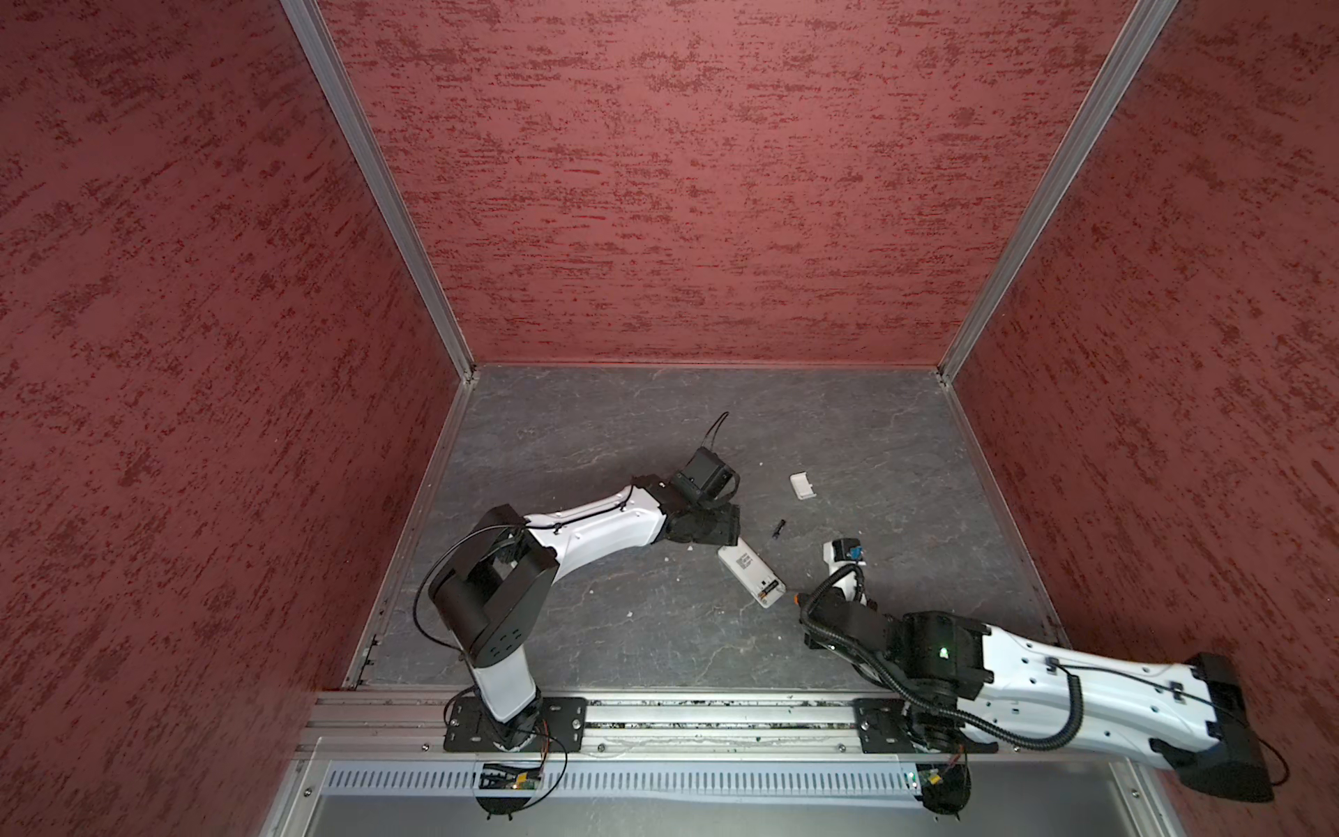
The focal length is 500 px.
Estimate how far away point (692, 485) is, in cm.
70.1
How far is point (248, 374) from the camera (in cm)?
64.9
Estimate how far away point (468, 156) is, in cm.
88.4
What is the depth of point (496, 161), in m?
0.892
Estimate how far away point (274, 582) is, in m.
0.688
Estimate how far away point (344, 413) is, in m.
0.824
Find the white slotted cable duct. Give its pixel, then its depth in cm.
(893, 776), 71.9 cm
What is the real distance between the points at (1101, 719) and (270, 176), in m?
1.207
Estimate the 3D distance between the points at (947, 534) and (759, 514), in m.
0.359
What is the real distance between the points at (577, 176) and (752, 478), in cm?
66.4
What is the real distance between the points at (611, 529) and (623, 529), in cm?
2.2
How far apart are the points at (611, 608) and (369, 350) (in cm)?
62.5
